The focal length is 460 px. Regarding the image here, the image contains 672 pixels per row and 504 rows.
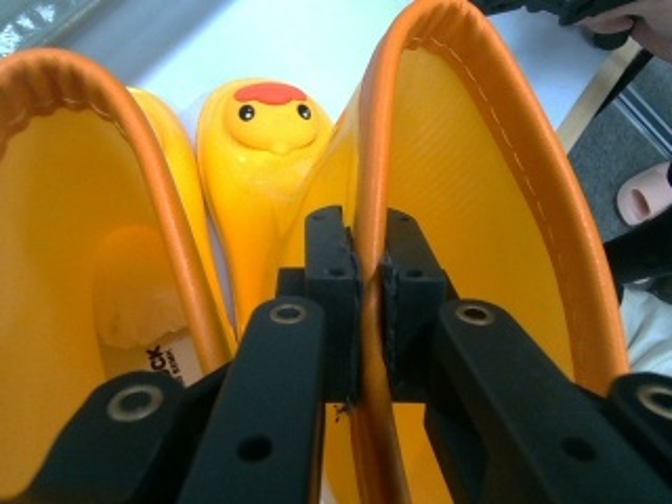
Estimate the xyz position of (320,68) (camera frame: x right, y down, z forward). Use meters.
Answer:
(-0.010, -0.118, 0.293)

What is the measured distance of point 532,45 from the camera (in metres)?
0.35

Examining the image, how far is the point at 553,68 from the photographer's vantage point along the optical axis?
1.147 ft

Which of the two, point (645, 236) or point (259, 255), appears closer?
point (259, 255)

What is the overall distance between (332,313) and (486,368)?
3.1 centimetres

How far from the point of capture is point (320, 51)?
29.4 cm

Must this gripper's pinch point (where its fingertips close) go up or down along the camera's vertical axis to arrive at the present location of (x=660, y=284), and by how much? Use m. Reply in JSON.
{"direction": "down", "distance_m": 0.075}

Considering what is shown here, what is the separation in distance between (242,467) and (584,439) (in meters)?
0.04

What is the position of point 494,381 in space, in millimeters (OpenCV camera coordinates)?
(21, 17, 62)

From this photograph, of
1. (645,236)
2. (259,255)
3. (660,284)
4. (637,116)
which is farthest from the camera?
(637,116)

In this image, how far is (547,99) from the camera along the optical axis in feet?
1.13

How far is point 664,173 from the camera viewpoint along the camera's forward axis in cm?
119.0

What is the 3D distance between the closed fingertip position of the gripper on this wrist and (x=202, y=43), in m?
0.23

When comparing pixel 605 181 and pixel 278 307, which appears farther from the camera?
pixel 605 181

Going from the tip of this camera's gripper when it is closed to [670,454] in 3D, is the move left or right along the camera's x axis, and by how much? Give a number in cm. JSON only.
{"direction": "right", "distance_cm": 3.1}

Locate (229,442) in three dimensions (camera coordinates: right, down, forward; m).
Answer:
(-0.012, 0.022, 0.051)

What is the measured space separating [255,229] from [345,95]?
124 mm

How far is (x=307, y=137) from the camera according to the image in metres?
0.23

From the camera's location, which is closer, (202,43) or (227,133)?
(227,133)

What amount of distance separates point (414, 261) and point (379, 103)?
0.04 m

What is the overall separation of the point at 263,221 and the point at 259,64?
11.7 cm

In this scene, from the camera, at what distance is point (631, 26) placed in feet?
1.04

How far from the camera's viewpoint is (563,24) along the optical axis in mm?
277

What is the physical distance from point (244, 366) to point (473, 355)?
3.3 cm

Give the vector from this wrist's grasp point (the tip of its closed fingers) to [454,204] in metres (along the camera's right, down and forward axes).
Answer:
(0.040, -0.026, 0.069)

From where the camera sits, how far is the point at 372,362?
0.09 m

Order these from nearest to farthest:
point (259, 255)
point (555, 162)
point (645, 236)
point (555, 162), point (259, 255), point (645, 236)
